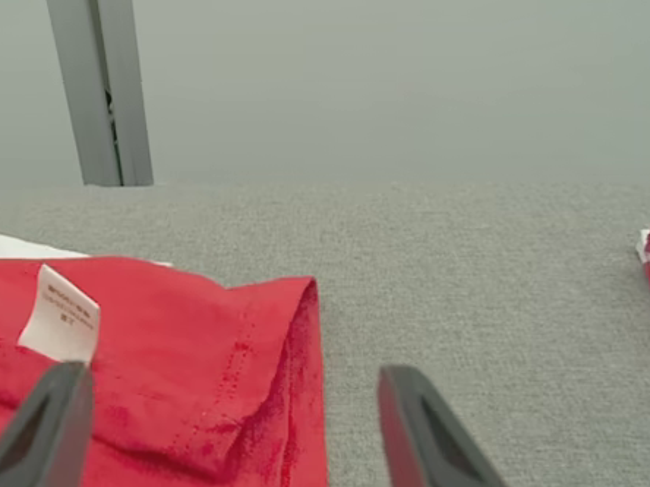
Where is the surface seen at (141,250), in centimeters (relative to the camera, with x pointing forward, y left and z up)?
(35.0, 8.9, -0.4)

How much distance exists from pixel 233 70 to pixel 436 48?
0.188 meters

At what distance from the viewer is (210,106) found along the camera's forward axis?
72.0cm

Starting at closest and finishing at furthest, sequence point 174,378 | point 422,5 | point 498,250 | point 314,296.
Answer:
point 174,378, point 314,296, point 498,250, point 422,5

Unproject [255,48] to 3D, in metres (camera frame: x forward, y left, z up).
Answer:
(0.699, 0.066, 0.180)

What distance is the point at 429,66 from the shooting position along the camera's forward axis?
2.361 ft

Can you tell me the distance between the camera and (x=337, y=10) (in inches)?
27.20

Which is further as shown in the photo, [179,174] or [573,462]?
[179,174]

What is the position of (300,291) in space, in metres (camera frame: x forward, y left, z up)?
(0.285, 0.009, -0.019)

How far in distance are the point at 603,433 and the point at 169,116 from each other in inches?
22.16

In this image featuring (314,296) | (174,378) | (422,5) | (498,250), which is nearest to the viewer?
(174,378)

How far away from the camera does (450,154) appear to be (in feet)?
2.498

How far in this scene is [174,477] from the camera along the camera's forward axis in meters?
0.217

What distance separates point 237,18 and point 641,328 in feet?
1.617

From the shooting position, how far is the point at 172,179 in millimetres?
748

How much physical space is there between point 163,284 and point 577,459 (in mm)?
159

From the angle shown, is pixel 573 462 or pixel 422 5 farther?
pixel 422 5

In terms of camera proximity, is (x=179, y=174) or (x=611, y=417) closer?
(x=611, y=417)

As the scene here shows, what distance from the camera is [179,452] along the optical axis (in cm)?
21.4

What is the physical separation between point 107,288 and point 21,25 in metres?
0.487

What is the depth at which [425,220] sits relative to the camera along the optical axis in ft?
1.294

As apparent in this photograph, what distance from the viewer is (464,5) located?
0.698 meters

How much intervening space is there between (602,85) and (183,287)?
57.8cm
